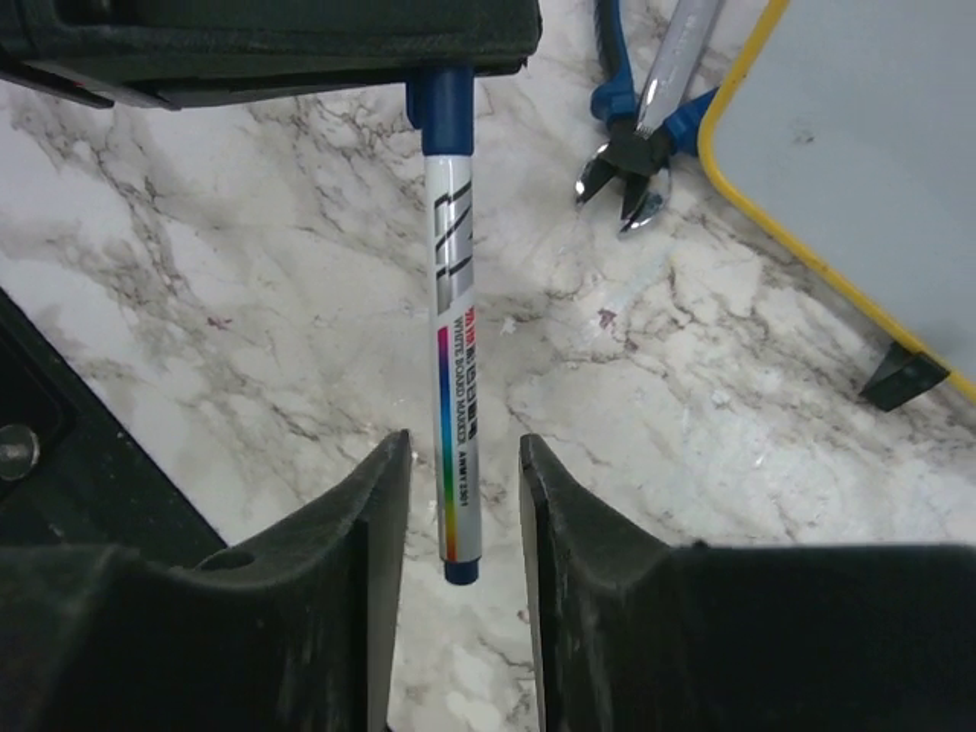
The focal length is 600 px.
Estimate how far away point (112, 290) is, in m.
0.33
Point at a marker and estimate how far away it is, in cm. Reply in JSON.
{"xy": [443, 92], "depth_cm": 11.6}
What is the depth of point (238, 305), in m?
0.31
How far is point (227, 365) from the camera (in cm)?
30.8
